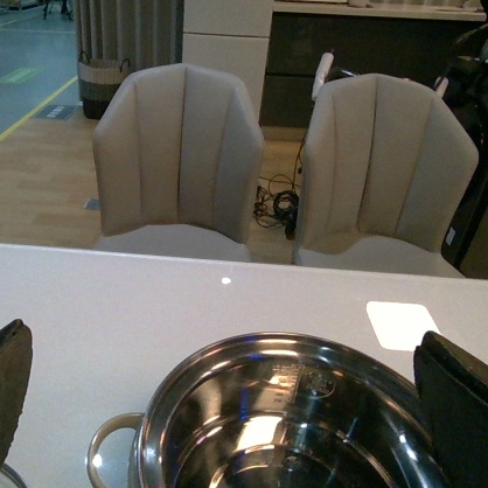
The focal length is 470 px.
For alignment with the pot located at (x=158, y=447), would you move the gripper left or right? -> left
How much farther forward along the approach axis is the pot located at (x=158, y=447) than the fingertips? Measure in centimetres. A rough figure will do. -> 14
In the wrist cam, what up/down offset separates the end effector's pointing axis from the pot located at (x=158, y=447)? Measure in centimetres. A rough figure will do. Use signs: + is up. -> -22
